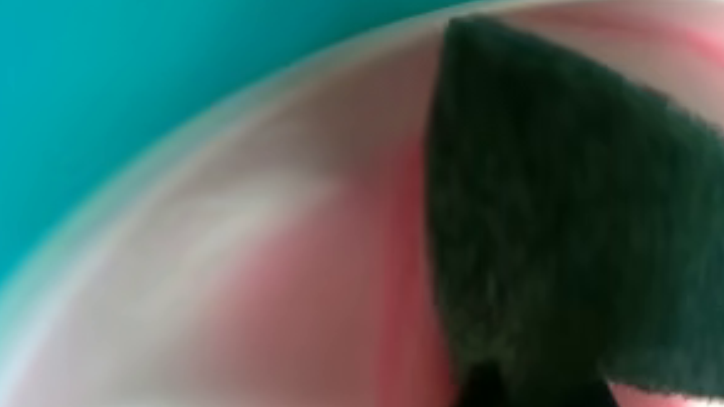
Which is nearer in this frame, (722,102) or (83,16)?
(722,102)

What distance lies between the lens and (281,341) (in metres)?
0.118

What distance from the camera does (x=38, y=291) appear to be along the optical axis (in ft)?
0.407

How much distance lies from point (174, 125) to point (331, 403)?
0.044m

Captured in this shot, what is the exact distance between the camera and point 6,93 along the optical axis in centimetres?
12.0

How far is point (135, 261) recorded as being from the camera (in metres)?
0.120

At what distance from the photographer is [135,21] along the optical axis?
0.377ft

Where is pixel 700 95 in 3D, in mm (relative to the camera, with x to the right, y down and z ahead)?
(42, -13, 95)

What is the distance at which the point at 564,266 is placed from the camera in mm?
87

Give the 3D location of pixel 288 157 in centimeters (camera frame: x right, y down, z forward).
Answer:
(-0.9, -0.6, 11.1)

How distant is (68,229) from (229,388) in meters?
0.031

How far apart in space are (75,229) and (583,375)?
0.240ft

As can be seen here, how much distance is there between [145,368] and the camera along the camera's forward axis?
0.405 ft

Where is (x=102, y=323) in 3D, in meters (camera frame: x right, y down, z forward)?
(-0.035, 0.016, 0.123)

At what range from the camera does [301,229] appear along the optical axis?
0.114m

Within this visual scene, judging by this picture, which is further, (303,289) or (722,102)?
(303,289)

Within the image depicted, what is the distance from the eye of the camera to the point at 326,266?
0.375 ft
